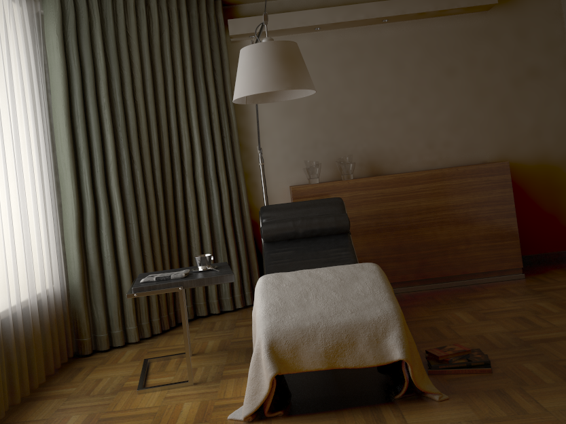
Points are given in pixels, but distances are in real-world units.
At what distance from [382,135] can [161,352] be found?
252 centimetres

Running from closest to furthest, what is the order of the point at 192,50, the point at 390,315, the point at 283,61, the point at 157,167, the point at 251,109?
the point at 390,315
the point at 283,61
the point at 157,167
the point at 192,50
the point at 251,109

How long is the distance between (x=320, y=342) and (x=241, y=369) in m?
0.87

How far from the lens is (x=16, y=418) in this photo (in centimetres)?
289

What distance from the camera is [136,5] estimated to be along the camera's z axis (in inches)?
164

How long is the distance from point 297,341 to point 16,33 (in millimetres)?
2334

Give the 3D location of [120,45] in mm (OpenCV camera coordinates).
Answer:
(-1125, -1155, 4042)

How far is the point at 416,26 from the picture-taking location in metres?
4.97

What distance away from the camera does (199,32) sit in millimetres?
4544

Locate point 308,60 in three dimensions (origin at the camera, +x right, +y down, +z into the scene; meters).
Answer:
(0.21, -1.28, 4.97)

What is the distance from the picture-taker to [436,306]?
13.5 feet

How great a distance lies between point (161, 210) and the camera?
4265 mm

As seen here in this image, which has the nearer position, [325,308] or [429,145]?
[325,308]

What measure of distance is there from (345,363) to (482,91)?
331cm

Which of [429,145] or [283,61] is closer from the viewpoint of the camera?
[283,61]

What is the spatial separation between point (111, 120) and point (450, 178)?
8.32 ft

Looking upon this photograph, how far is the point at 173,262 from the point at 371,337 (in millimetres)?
2190

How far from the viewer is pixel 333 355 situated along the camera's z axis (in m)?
2.51

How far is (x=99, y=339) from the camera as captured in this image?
3881 mm

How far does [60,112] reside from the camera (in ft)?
12.2

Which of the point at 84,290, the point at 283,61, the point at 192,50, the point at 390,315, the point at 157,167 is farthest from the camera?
the point at 192,50

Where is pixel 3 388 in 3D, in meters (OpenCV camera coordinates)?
(-1.32, 0.83, 2.88)
